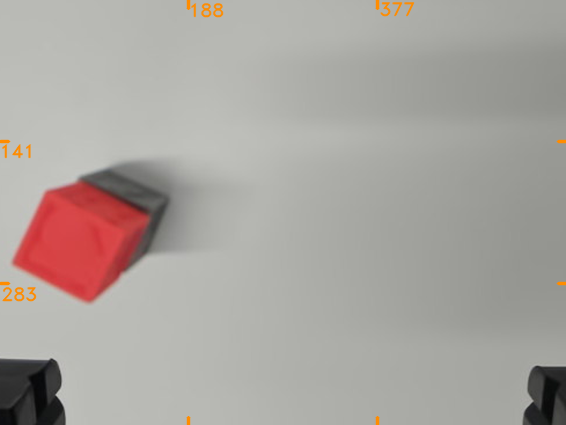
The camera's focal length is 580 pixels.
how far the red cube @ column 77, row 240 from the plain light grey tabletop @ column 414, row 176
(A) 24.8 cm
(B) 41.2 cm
(A)
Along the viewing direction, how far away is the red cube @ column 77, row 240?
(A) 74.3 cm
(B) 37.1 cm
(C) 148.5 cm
(B)
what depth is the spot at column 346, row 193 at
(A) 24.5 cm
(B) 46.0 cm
(B)
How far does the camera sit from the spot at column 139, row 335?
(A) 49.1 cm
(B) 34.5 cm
(A)
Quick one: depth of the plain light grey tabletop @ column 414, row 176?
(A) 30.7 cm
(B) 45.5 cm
(B)
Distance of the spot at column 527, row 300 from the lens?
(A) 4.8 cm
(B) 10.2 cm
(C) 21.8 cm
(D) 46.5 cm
(D)
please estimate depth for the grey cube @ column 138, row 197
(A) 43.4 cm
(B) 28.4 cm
(A)
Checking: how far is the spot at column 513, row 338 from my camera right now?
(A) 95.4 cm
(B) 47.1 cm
(B)
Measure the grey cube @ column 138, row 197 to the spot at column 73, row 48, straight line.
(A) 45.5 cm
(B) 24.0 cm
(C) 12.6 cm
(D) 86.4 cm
(C)
